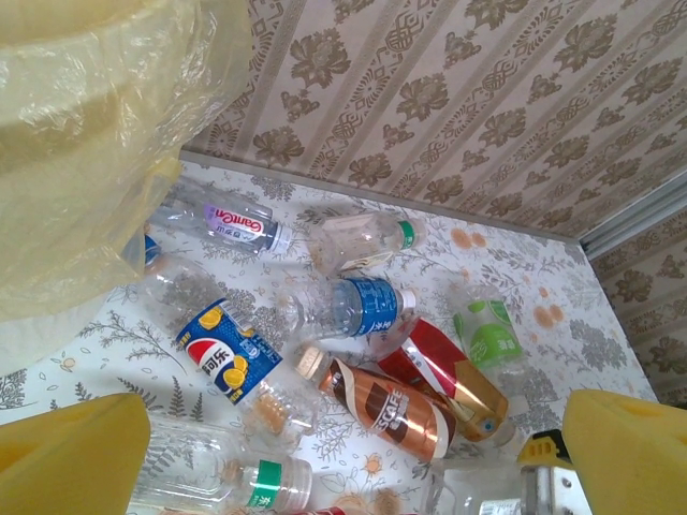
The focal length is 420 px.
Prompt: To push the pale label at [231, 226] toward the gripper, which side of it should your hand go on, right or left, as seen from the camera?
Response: left

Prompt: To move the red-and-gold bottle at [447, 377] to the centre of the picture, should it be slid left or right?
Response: left

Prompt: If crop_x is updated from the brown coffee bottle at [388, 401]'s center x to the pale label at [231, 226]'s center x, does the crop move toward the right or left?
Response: left

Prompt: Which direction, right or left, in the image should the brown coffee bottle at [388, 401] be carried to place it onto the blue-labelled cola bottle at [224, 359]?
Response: left

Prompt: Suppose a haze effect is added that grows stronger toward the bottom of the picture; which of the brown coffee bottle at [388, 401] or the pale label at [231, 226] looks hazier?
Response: the brown coffee bottle

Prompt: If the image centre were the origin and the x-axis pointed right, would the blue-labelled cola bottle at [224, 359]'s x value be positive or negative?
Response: negative

